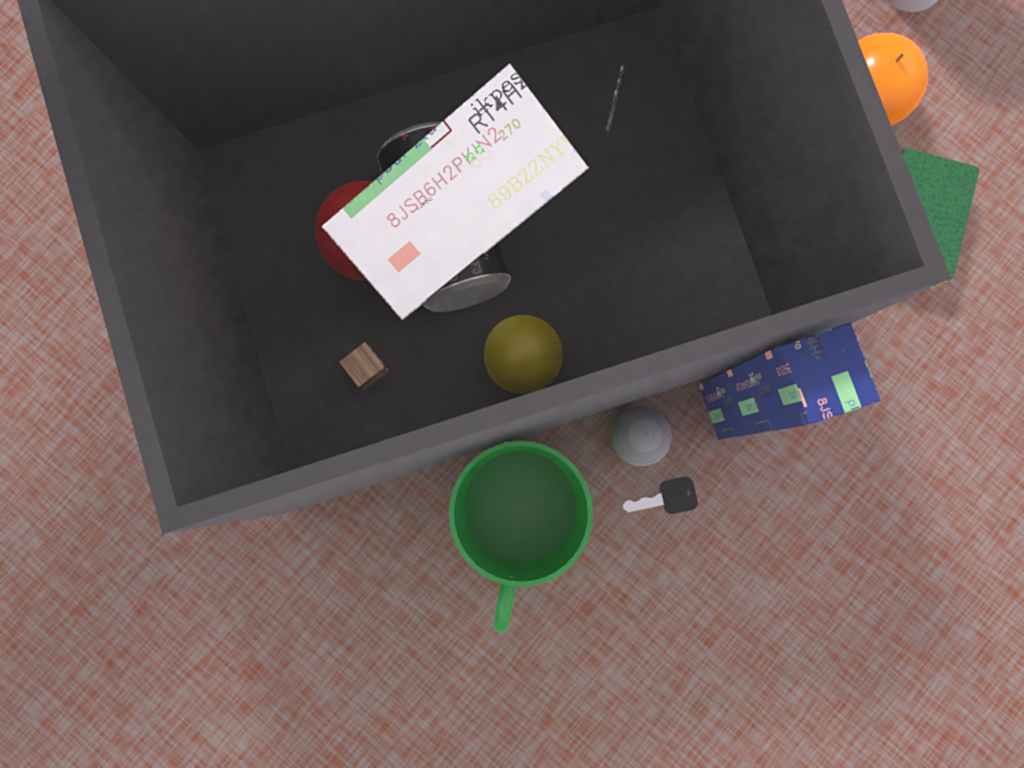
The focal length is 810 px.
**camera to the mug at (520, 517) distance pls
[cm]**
Roughly 59.9 centimetres from the viewpoint.

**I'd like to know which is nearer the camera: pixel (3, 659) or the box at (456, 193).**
The box at (456, 193) sits closer.

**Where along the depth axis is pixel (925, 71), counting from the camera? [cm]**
That's 58.3 centimetres.

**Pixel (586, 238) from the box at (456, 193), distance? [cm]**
Best guess: 20.4 centimetres.

